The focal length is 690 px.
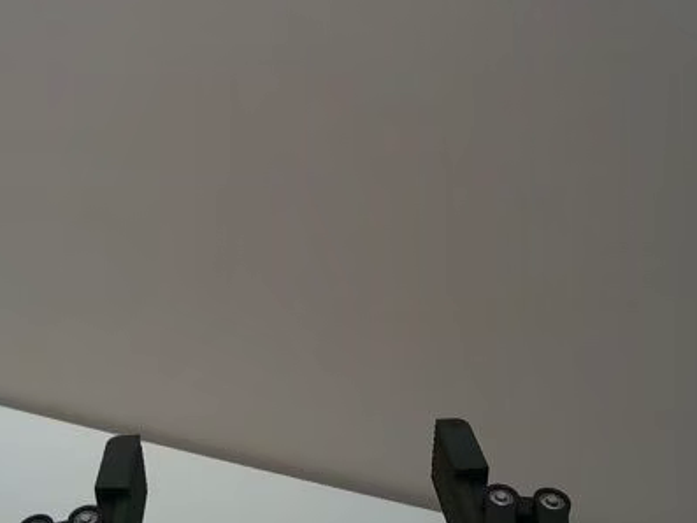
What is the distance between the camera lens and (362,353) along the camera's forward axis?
43.4 centimetres

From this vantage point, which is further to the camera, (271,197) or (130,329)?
(130,329)

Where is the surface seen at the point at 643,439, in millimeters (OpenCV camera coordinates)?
(172, 105, 422)

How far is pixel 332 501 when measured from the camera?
0.450m

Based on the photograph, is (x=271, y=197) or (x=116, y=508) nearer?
(x=116, y=508)

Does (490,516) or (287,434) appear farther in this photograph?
(287,434)

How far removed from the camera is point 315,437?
0.461m

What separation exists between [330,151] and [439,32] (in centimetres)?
8.6

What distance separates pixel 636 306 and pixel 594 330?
0.085 ft

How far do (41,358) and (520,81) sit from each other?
1.211ft

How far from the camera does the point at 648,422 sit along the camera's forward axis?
41.8 centimetres

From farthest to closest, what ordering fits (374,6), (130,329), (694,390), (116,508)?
(130,329) > (694,390) > (374,6) > (116,508)

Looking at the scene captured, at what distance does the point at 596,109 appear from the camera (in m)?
0.370

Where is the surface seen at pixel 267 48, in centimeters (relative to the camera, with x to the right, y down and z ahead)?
(-4.6, -11.9, 38.4)

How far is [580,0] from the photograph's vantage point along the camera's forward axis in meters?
0.353

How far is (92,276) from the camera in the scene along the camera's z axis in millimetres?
450

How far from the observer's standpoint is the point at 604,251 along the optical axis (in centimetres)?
39.1

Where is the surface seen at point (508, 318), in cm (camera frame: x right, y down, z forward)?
(9.2, 3.3, 41.2)

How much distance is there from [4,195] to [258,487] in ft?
0.849

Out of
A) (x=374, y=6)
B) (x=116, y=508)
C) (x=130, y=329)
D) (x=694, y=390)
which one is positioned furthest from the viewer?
(x=130, y=329)

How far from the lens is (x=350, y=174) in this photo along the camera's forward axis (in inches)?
15.72

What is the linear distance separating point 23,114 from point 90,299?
0.128 meters

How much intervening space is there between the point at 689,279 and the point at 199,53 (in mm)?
297
